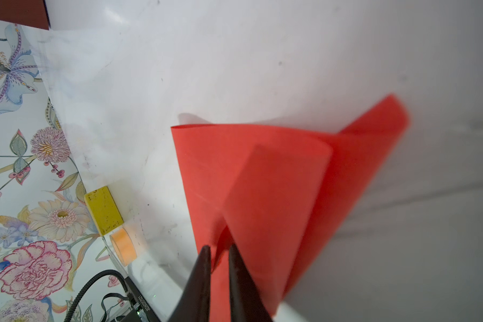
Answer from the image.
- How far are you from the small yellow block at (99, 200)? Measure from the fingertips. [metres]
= 0.238
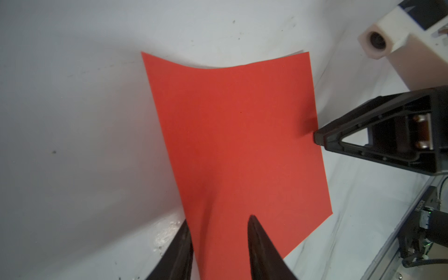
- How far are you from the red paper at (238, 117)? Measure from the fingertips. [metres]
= 0.085
